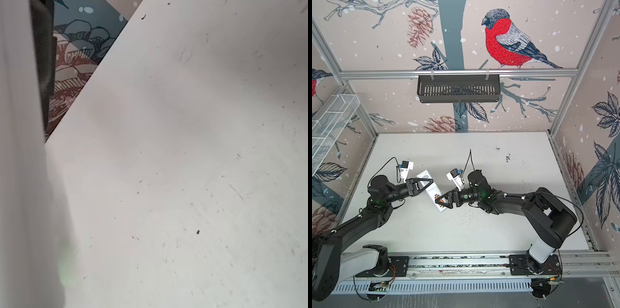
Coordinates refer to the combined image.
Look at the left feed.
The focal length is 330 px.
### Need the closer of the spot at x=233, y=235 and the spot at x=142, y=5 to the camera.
spot at x=233, y=235

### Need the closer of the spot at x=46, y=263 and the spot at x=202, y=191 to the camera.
spot at x=46, y=263

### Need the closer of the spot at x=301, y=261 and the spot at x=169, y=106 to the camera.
spot at x=301, y=261

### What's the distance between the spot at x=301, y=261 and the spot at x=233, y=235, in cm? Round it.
5

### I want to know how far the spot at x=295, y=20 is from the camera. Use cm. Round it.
29

